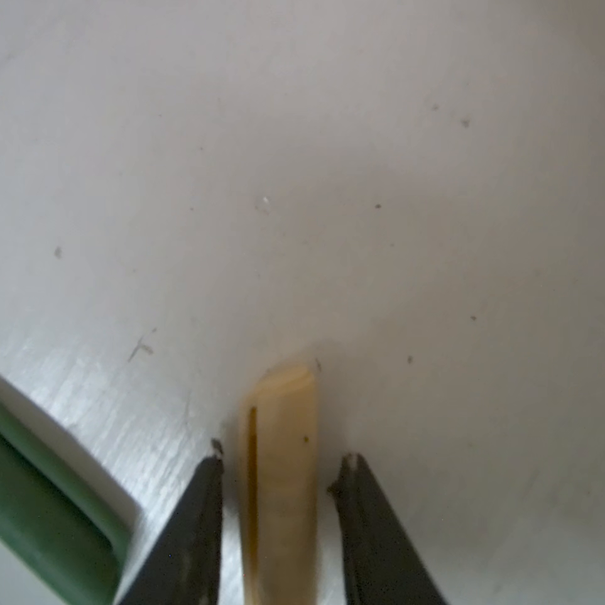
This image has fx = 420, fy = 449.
Seen from the gripper's frame, the fingertips reach the green cap seen at <16, 501> by moving 2 in left, 0 in down and 0 in back.
From the viewpoint of this photo, the beige cap seen at <287, 429> is 3 in away.
